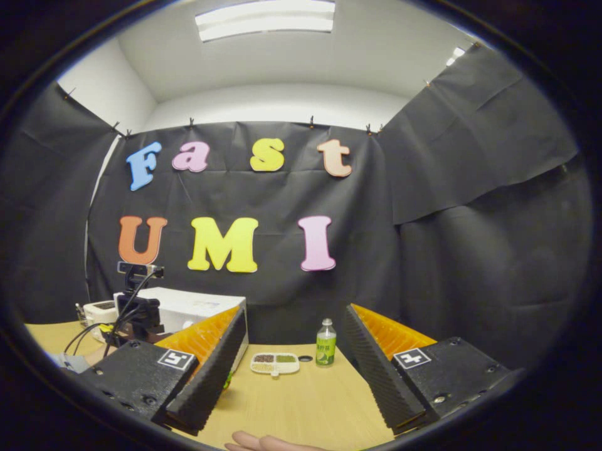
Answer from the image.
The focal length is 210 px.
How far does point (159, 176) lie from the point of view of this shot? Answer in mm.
approx. 910 mm
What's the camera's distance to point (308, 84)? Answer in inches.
approx. 75.1 in
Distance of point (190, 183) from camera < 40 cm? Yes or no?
no
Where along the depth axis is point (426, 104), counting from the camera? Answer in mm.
approx. 690 mm
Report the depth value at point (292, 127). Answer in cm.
approx. 116.7 cm
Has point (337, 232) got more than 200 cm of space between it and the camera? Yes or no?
no
